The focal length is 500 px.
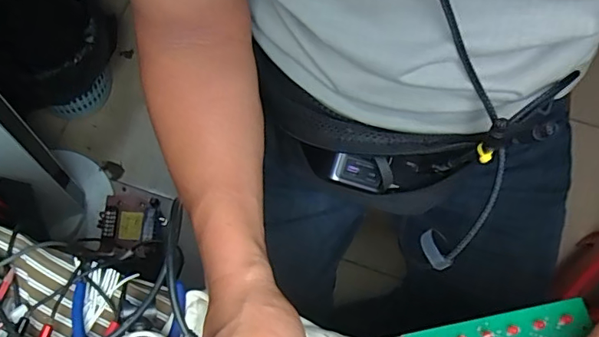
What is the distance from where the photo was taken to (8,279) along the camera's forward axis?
1.146 feet

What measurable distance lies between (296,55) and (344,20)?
0.210 feet

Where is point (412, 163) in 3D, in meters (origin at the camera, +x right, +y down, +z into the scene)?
(0.100, -0.002, 0.476)

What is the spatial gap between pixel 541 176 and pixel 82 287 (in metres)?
0.48

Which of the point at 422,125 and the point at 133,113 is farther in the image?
the point at 133,113

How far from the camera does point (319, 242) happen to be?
1.884ft

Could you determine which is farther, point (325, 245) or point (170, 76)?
point (325, 245)

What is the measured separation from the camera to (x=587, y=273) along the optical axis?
3.158ft

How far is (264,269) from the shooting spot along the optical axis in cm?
32.6

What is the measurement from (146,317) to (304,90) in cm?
23.9

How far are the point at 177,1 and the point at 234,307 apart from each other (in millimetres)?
218

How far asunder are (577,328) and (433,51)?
0.668ft

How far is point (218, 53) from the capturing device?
387 millimetres

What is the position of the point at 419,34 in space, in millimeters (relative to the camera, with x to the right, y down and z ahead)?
(79, -90, 368)

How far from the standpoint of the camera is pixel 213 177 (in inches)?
13.97

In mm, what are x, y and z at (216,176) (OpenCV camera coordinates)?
(-61, 6, 354)

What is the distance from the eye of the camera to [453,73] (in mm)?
384

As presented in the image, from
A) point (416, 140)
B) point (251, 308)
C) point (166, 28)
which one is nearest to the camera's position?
point (251, 308)

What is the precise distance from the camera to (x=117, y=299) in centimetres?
36.4

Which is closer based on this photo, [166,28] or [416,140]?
[166,28]

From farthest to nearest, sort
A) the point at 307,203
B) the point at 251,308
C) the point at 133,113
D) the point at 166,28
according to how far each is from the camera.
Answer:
the point at 133,113 > the point at 307,203 > the point at 166,28 > the point at 251,308

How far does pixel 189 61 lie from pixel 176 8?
1.49 inches

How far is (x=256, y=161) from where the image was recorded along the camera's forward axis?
0.39 metres
